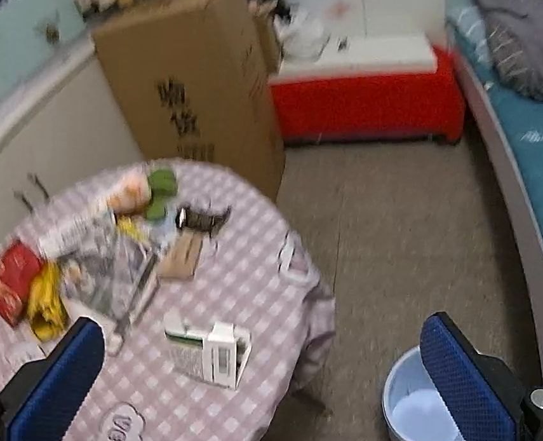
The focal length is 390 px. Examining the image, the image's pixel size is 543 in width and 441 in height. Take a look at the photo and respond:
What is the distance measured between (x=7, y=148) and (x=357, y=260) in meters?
1.111

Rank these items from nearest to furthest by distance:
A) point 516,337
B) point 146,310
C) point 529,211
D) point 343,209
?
point 146,310
point 529,211
point 516,337
point 343,209

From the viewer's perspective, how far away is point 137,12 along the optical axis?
1.106 m

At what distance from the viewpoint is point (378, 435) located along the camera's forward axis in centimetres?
88.0

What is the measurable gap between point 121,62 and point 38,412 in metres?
1.261

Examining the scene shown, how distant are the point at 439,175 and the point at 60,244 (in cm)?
140.3

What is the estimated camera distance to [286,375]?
0.356 meters

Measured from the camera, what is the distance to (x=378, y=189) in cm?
149.4

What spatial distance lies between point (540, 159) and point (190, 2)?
105.9cm

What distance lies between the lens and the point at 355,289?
1.214m

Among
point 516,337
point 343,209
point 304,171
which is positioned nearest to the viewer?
point 516,337

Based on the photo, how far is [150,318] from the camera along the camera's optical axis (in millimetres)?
432

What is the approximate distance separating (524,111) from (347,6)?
0.934 meters

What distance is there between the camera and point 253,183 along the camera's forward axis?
1.443 meters

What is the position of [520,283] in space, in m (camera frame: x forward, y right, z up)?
(1.063, 0.797, -0.206)

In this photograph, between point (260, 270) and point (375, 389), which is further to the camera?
point (375, 389)

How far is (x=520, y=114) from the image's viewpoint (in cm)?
97.1

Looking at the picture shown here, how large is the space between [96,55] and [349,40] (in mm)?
1076

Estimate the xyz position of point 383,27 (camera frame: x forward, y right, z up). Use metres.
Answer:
(1.567, 0.510, 0.868)

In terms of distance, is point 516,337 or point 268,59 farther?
point 268,59

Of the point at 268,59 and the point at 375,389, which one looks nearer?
the point at 375,389

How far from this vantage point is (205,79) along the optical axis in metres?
1.143

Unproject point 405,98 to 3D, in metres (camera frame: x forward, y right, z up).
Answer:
(1.428, 0.529, 0.477)
